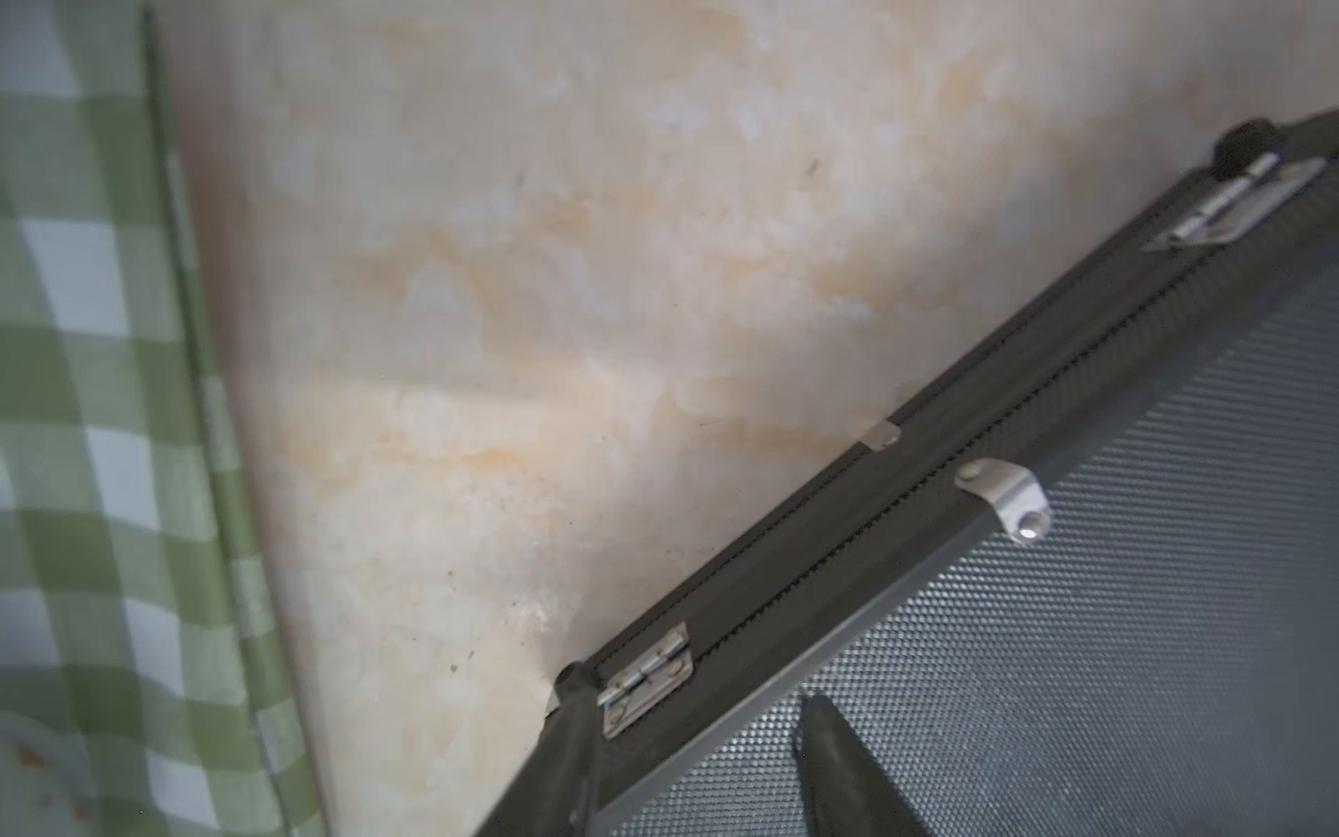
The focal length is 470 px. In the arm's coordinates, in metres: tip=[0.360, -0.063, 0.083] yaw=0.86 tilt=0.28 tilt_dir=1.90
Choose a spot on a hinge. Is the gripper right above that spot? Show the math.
Hinge: pixel (657, 672)
Going straight down, the gripper lands at: (648, 538)
Error right in the image ≈ 0.000 m
Error up in the image ≈ -0.023 m
Image right, in the arm's axes = (cos(yaw), sin(yaw)) = (cos(0.86), sin(0.86)) = (0.652, 0.758)
Image up, in the arm's axes = (-sin(yaw), cos(yaw)) = (-0.758, 0.652)
Move = error right × image right + error up × image up = 0.000 × (0.652, 0.758) + (-0.023) × (-0.758, 0.652) = (0.017, -0.015) m
Target = tip + move = (0.360, -0.063) + (0.017, -0.015) = (0.377, -0.078) m
Distance to move = √(0.017² + (-0.015)²) = 0.023 m
Lined up (within 0.02 m)? 0.023 ≥ 0.02, so no
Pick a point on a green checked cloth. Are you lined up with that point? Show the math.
Green checked cloth: pixel (141, 655)
Going straight down, the gripper lands at: (648, 538)
Error right in the image ≈ -0.141 m
Error up in the image ≈ -0.014 m
Image right, in the arm's axes = (cos(yaw), sin(yaw)) = (cos(0.86), sin(0.86)) = (0.652, 0.758)
Image up, in the arm's axes = (-sin(yaw), cos(yaw)) = (-0.758, 0.652)
Move = error right × image right + error up × image up = -0.141 × (0.652, 0.758) + (-0.014) × (-0.758, 0.652) = (-0.081, -0.116) m
Target = tip + move = (0.360, -0.063) + (-0.081, -0.116) = (0.279, -0.179) m
Distance to move = √((-0.081)² + (-0.116)²) = 0.141 m
Lined up (within 0.02 m)? 0.141 ≥ 0.02, so no
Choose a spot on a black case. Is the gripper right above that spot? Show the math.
Black case: pixel (825, 577)
Going straight down, the gripper lands at: (648, 538)
Error right in the image ≈ 0.042 m
Error up in the image ≈ 0.008 m, after correcting for the viewing angle (in raw pixels, the point is below the landing spot)
Image right, in the arm's axes = (cos(yaw), sin(yaw)) = (cos(0.86), sin(0.86)) = (0.652, 0.758)
Image up, in the arm's axes = (-sin(yaw), cos(yaw)) = (-0.758, 0.652)
Move = error right × image right + error up × image up = 0.042 × (0.652, 0.758) + 0.008 × (-0.758, 0.652) = (0.021, 0.037) m
Target = tip + move = (0.360, -0.063) + (0.021, 0.037) = (0.381, -0.026) m
Distance to move = √(0.021² + 0.037²) = 0.043 m
Lined up (within 0.02 m)? 0.043 ≥ 0.02, so no
